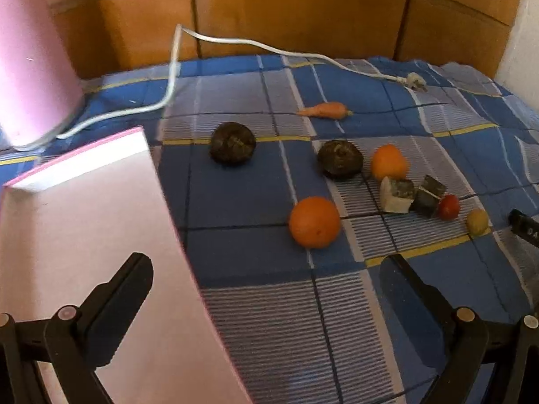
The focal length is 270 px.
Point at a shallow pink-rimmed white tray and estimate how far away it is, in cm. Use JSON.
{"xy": [72, 218], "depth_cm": 20.6}
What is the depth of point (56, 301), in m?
0.15
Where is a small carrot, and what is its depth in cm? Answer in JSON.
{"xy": [335, 110], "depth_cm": 31.6}
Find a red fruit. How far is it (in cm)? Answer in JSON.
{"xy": [448, 208], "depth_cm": 21.4}
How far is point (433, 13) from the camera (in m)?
0.41
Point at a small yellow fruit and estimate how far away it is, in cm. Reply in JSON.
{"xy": [478, 220], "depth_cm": 20.3}
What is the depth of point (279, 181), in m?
0.25
